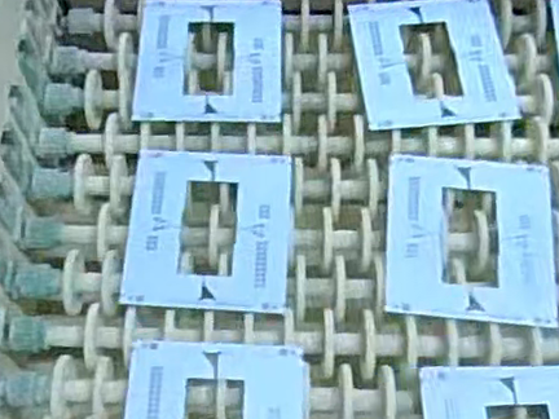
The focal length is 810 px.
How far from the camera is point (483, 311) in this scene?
493mm

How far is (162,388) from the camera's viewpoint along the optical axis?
0.461 m

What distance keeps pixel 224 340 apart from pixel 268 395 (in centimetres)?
4.5

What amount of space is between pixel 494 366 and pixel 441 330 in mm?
37

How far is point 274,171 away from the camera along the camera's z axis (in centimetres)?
52.4

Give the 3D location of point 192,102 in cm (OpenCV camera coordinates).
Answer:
(-6.1, -7.3, 55.2)

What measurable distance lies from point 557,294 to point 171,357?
0.234 m

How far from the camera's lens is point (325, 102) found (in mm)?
562

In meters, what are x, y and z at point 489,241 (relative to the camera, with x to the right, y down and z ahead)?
(0.131, 0.020, 0.519)

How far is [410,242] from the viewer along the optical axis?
51.0 cm

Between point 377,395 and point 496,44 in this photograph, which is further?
point 496,44

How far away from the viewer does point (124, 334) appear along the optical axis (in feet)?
1.605

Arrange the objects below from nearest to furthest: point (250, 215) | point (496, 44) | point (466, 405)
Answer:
point (466, 405), point (250, 215), point (496, 44)

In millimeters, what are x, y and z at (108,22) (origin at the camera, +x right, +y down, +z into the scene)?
(-128, -139, 596)

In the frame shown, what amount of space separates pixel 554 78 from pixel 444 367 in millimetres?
230

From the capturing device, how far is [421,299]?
49.4 cm

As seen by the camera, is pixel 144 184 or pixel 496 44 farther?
pixel 496 44

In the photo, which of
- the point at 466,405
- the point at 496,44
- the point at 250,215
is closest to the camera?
the point at 466,405

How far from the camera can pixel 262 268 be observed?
499 mm

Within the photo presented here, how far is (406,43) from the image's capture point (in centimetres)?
59.3

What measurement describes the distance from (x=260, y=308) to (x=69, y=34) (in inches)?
10.71

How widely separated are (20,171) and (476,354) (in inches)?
12.17

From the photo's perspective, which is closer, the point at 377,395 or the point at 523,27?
the point at 377,395
